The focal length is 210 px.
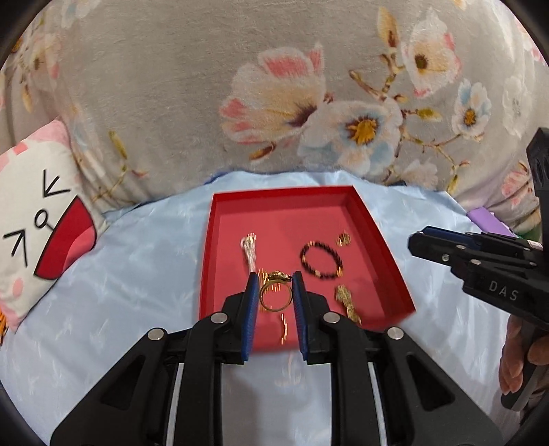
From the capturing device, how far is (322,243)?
1.048 ft

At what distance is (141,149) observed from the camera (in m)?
0.333

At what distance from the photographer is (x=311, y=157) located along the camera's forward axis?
0.403 m

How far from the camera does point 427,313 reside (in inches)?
8.99

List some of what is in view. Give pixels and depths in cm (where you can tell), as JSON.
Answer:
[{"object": "grey floral blanket", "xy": [274, 95], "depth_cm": 29.8}, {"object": "dark bead bracelet", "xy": [321, 259]}, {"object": "gold ring", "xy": [274, 296]}, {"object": "red tray", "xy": [206, 247], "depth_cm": 26.1}, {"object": "cat-face pillow", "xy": [38, 226]}]

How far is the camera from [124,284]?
256mm

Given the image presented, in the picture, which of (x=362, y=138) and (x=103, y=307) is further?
(x=362, y=138)

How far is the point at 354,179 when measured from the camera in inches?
15.89

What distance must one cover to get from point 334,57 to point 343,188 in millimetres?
230

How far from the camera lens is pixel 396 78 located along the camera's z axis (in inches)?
10.32

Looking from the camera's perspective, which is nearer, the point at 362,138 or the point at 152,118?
the point at 152,118

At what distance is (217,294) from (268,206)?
0.176 metres

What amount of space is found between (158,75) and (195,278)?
331 millimetres

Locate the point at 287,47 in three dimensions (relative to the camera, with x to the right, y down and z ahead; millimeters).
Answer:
(20, -263, 234)

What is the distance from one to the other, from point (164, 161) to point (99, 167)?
0.176 metres

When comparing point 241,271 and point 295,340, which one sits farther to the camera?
point 241,271

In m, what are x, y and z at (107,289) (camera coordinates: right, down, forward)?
(-0.266, 0.105, 0.246)

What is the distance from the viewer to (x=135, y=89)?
0.247 meters
